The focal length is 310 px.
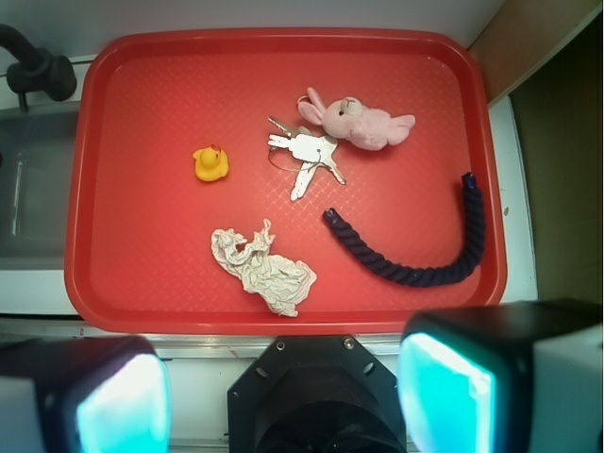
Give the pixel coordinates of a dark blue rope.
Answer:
(416, 273)

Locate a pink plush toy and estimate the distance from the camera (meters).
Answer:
[362,122], 0.274 meters

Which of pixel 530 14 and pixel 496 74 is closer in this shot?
pixel 530 14

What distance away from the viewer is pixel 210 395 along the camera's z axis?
0.901ft

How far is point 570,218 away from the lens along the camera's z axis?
272mm

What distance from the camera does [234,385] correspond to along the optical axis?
0.260 meters

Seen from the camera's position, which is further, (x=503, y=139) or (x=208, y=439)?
(x=503, y=139)

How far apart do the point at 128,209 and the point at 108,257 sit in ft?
0.157

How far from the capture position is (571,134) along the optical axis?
0.266 meters

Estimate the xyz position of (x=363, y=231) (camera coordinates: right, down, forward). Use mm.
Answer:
(73, 0, 294)

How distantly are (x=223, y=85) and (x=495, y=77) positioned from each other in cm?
27.5

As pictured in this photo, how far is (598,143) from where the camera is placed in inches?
9.36

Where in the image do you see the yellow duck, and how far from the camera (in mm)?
(210, 163), 282 mm

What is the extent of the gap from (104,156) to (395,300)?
312mm

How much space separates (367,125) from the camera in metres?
0.274

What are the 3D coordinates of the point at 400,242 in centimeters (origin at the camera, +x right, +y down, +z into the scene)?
(10.8, 1.0, 29.3)

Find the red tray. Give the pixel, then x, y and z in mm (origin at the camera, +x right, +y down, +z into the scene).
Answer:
[123,283], at (-151, 48, 282)

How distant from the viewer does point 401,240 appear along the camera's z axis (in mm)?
294

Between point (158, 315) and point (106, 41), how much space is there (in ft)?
0.937

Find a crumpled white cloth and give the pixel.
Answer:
(264, 269)

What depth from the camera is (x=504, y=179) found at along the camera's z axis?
318 millimetres
